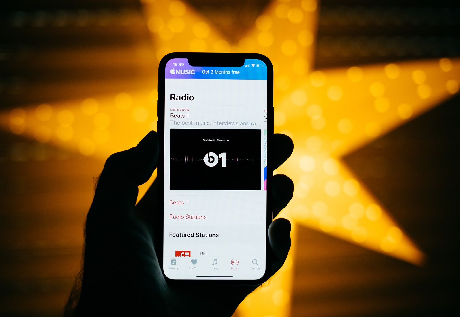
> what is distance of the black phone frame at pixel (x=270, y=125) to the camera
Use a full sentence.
From where the picture was taken, the black phone frame at pixel (x=270, y=125) is about 7.2in away.
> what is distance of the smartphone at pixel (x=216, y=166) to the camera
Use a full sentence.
From where the picture was taken, the smartphone at pixel (x=216, y=166) is about 7.3in away.
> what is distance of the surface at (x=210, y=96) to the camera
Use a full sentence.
From where the picture was taken, the surface at (x=210, y=96) is about 7.2in away.
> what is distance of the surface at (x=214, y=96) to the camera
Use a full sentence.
From where the picture was taken, the surface at (x=214, y=96) is about 7.2in away.
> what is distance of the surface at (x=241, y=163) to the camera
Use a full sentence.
From where the picture was taken, the surface at (x=241, y=163) is about 7.3in away.
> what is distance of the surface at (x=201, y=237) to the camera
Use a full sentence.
From where the picture was taken, the surface at (x=201, y=237) is about 7.2in away.
